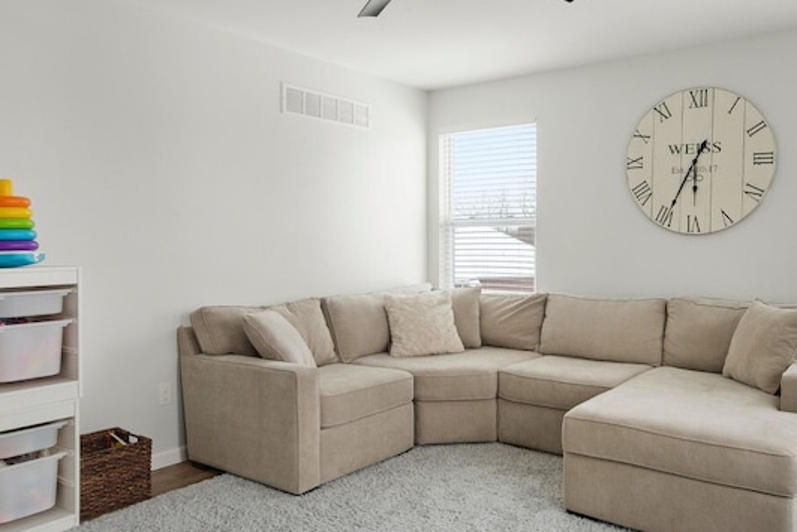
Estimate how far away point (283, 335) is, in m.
3.457
